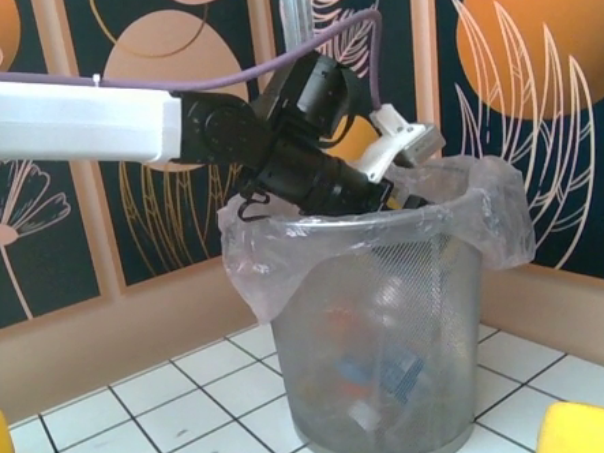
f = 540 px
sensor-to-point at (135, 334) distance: 86.8 cm.
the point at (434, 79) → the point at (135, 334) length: 61.1 cm.
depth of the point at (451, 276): 49.0 cm.
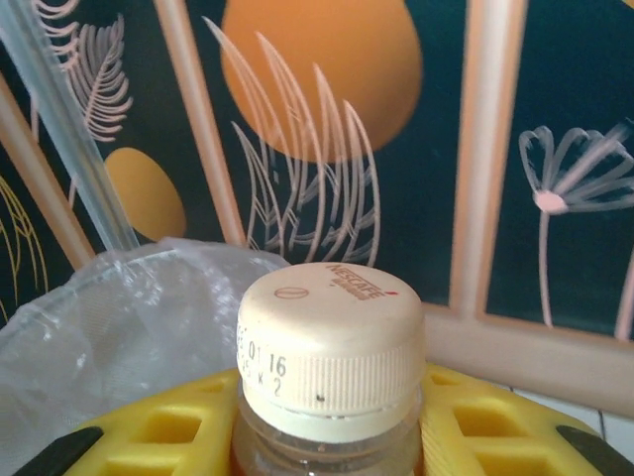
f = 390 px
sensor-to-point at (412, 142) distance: 41.6 cm.
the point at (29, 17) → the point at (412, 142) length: 54.9 cm.
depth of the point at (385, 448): 6.7 cm.
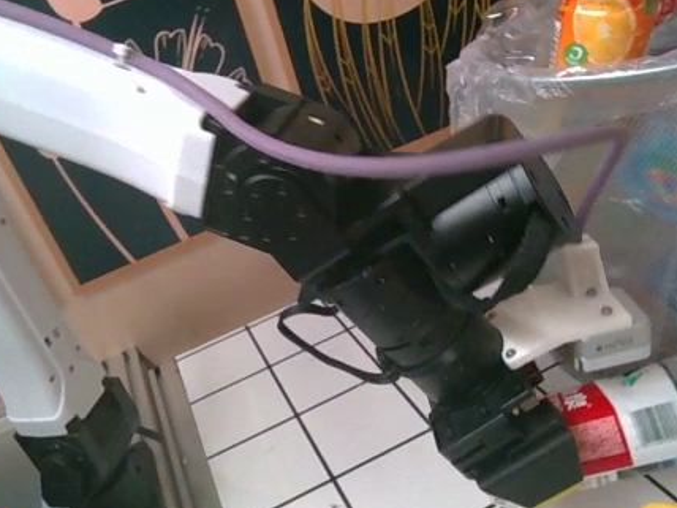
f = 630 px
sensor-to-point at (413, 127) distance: 88.0 cm.
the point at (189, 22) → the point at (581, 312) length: 57.1 cm.
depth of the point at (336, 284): 30.1 cm.
